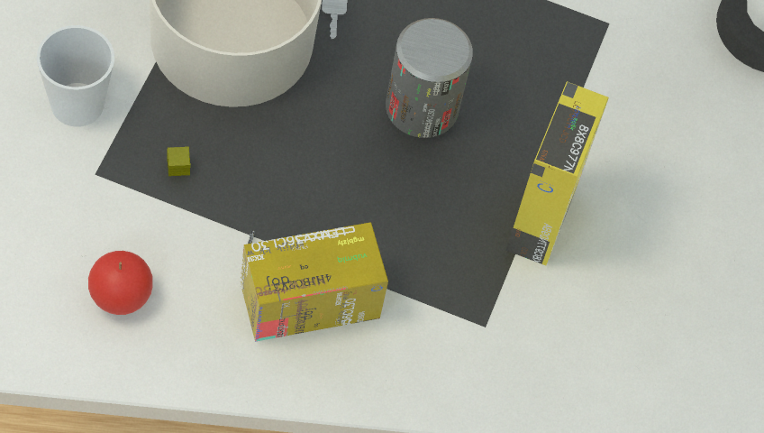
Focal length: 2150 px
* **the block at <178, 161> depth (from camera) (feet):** 7
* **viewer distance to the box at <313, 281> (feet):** 6
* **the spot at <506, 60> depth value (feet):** 7
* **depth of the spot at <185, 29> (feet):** 7
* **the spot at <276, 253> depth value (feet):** 6
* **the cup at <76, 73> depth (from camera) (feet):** 7
